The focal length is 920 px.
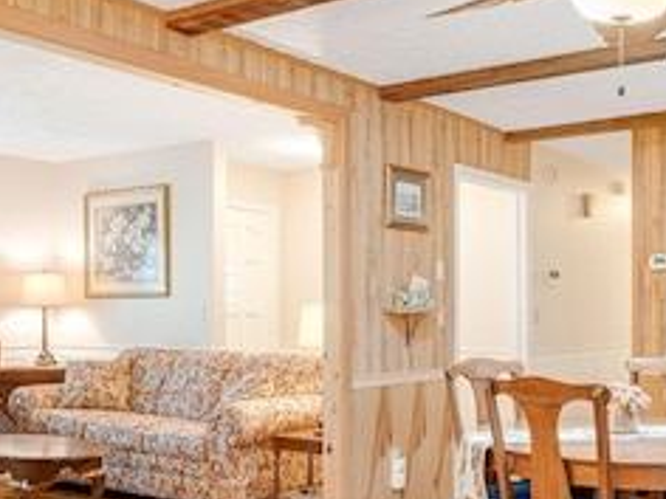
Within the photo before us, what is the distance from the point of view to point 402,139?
5457mm

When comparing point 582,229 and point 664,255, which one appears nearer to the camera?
point 664,255

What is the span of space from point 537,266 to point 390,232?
6.12ft

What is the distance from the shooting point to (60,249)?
325 inches

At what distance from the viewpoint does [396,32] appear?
4.26m

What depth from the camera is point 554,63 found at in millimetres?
4606

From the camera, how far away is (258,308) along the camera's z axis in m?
7.91

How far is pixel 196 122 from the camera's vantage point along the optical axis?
6.63 m

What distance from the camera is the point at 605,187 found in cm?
794

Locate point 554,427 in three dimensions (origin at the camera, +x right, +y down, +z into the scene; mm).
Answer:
(696, 556, 2778)

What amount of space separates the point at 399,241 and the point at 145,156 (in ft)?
10.2

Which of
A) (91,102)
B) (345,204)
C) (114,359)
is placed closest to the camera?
(345,204)

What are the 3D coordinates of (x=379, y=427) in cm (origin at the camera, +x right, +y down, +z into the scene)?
(27, 100, 508)

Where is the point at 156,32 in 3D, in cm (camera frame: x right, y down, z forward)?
(-71, -88, 409)

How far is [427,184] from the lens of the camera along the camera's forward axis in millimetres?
5604

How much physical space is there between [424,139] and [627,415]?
8.63ft

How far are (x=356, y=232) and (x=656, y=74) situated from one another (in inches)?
69.6

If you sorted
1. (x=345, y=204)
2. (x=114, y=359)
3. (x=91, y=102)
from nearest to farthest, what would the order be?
1. (x=345, y=204)
2. (x=91, y=102)
3. (x=114, y=359)

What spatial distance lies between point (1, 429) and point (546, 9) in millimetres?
5400

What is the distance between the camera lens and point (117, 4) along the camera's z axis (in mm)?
3933

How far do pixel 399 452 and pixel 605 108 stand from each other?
2.44 metres

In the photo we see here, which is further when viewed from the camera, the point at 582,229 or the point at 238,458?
the point at 582,229

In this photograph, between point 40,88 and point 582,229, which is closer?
point 40,88
